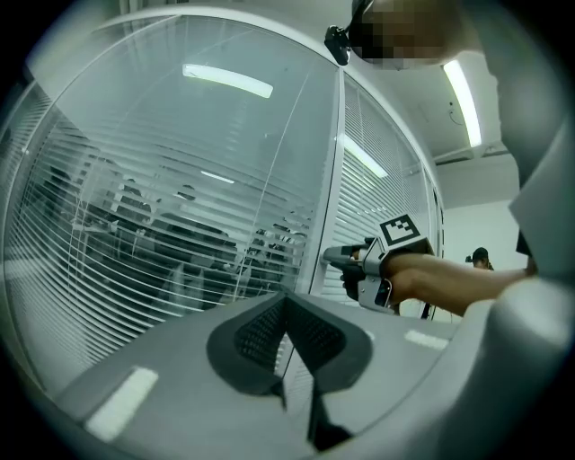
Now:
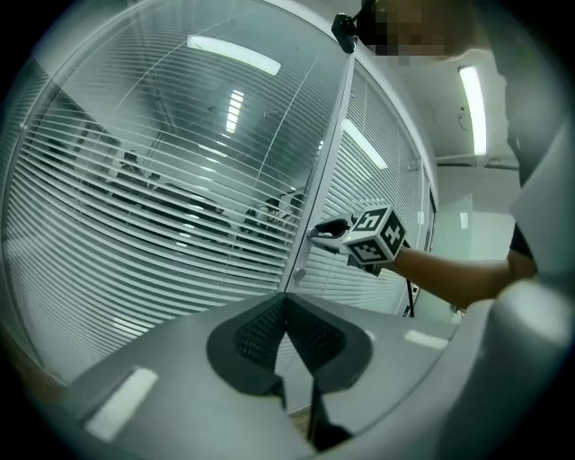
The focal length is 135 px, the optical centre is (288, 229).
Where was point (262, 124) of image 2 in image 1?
[262, 145]
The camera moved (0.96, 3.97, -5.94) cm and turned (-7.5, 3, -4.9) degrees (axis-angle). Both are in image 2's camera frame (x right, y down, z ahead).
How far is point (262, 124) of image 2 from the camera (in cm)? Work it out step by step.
Match in image 1: (262, 145)
Lens distortion: too large to triangulate
Depth ≈ 29.9 cm
